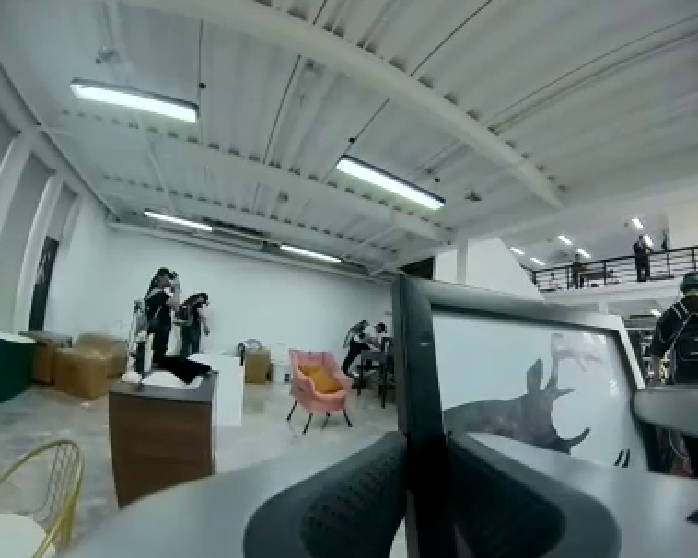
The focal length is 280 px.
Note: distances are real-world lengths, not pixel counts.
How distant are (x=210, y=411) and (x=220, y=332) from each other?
435.8cm

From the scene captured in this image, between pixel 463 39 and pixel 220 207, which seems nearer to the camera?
pixel 463 39

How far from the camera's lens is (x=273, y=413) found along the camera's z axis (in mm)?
3375

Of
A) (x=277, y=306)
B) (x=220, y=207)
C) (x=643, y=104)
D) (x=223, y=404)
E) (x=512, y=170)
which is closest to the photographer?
(x=643, y=104)

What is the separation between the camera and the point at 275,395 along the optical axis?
14.237 feet

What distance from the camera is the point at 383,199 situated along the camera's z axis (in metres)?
3.58

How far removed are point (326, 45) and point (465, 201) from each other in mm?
2376

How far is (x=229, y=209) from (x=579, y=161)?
486.4 centimetres

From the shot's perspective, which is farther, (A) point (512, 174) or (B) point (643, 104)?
(A) point (512, 174)

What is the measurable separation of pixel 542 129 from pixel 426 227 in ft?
7.40

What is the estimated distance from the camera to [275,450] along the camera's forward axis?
2290 mm

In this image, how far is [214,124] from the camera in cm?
258.0

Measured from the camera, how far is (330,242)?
5.12m

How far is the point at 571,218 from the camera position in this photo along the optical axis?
239.2 cm

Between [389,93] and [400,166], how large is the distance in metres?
1.18

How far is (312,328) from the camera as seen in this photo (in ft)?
18.02

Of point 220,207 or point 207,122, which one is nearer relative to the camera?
point 207,122

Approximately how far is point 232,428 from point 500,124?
379.5cm

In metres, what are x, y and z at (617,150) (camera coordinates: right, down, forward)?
(2.212, -1.183, 1.570)

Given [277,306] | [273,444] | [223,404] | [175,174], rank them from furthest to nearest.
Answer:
[277,306] > [175,174] > [223,404] > [273,444]

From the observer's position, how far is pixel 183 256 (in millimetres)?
5054

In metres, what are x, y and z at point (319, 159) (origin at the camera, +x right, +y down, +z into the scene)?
(-0.350, -1.291, 2.964)

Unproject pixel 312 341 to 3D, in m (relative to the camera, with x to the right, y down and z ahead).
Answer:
(-0.743, 1.220, 5.485)
